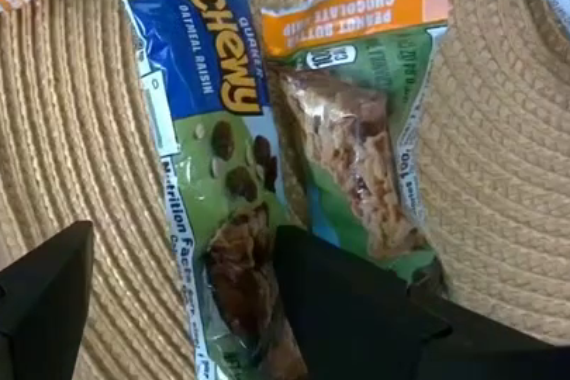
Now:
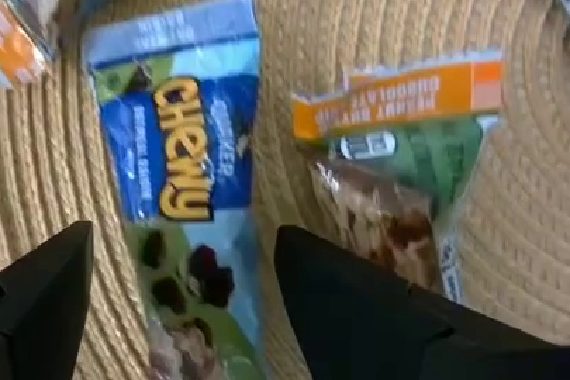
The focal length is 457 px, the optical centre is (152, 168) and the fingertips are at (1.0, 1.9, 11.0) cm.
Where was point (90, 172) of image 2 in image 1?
[77, 97]
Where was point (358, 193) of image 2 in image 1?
[322, 98]
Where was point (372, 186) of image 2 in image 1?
[334, 91]
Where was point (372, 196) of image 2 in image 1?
[334, 99]
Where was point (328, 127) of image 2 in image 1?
[295, 40]
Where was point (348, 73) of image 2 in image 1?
out of view
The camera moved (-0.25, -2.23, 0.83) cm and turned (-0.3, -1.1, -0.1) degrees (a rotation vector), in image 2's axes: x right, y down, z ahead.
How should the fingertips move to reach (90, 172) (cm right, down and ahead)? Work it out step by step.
In image 1: (77, 97)
Lens distortion: small
With the camera's turn undone = (77, 97) rotated by (0.3, 1.1, 0.1) degrees = (86, 95)
Parallax in y = 95 − 172 = -77 px
Pixels from centre = 95 − 168 = -73 px
Depth = (focal length × move down − pixels from centre × move ahead) / parallax = (457 × (-2.23) − (-73) × 0.83) / (-77) = (-1019.11 − (-60.59)) / (-77) = -958.52 / (-77) = 12.4 cm
Right of the camera = (x − centre x) × depth / focal length = (90 − 152) × 12.4 / 457 = -1.7 cm
Down from the camera = (y − centre y) × depth / focal length = (172 − 168) × 12.4 / 457 = 0.1 cm
Offset = (right, down, depth) − fingertips = (-1.7, 0.1, 12.4) − (1.0, 1.9, 11.0) = (-2.7, -1.8, 1.4) cm
Between the fingers? no
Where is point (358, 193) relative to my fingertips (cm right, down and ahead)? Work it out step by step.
In image 1: (322, 98)
Lens distortion: small
With the camera's turn undone = (322, 98) rotated by (0.3, 1.1, 0.1) degrees = (332, 95)
Parallax in y = 95 − 193 = -98 px
Pixels from centre = 95 − 168 = -73 px
Depth = (focal length × move down − pixels from centre × move ahead) / parallax = (457 × (-2.23) − (-73) × 0.83) / (-98) = (-1019.11 − (-60.59)) / (-98) = -958.52 / (-98) = 9.8 cm
Right of the camera = (x − centre x) × depth / focal length = (358 − 152) × 9.8 / 457 = 4.4 cm
Down from the camera = (y − centre y) × depth / focal length = (193 − 168) × 9.8 / 457 = 0.5 cm
Offset = (right, down, depth) − fingertips = (4.4, 0.5, 9.8) − (1.0, 1.9, 11.0) = (3.4, -1.4, -1.2) cm
Between the fingers? maybe
